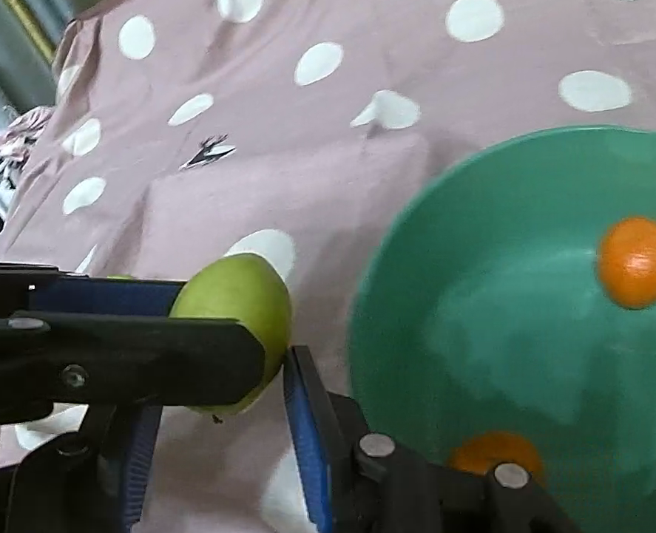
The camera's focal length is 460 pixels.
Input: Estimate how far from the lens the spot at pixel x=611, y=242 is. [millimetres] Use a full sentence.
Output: The spot at pixel x=611, y=242 has a depth from the camera of 199 mm.
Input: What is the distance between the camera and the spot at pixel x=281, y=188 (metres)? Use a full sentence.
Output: The spot at pixel x=281, y=188 sits 0.365 m from the camera.
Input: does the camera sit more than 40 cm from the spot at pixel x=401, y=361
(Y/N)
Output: N
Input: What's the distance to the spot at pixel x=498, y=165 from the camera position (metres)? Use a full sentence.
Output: Relative to the camera, the spot at pixel x=498, y=165 sits at a depth of 0.217 m.
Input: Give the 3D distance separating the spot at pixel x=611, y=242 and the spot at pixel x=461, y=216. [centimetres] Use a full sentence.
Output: Measured in 3D, the distance from the spot at pixel x=611, y=242 to the spot at pixel x=461, y=216 is 8.3 cm.
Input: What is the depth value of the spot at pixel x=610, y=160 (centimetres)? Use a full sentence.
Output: From the lens, the spot at pixel x=610, y=160 is about 20.0 cm away.
